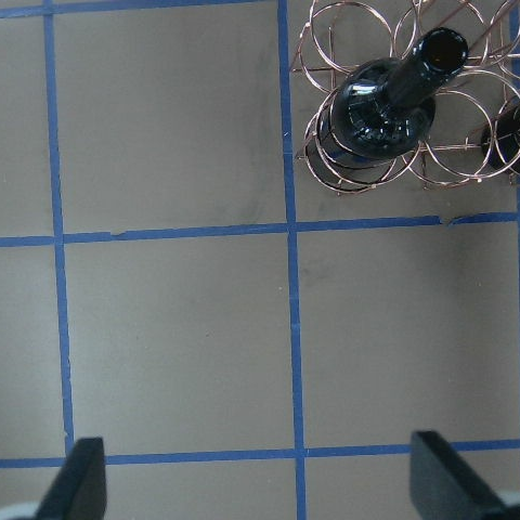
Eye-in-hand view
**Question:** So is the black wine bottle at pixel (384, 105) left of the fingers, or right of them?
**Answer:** Hmm, right.

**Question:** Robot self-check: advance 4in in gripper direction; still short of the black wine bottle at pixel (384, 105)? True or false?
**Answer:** True.

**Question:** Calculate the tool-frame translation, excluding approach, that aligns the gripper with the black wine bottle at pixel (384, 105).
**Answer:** You'd move 3.9in right and 5.7in up.

